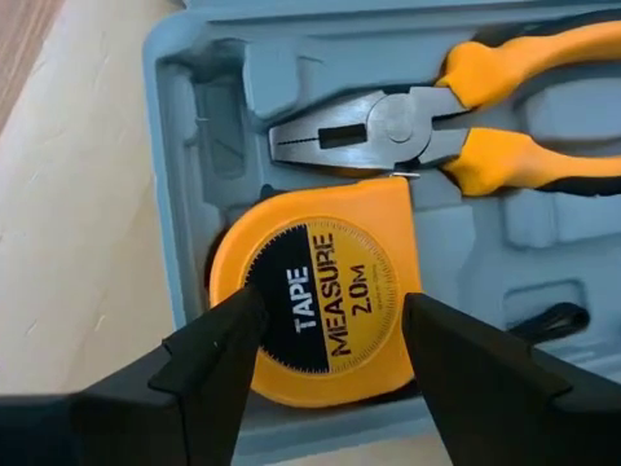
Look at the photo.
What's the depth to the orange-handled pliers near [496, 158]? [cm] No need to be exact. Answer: Looks like 12 centimetres.
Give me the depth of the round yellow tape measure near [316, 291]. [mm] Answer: About 107 millimetres from the camera.
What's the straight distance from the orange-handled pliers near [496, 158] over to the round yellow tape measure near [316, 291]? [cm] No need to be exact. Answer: About 6 centimetres.
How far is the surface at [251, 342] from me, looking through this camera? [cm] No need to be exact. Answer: About 10 centimetres.
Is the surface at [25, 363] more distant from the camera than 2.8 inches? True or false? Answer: true
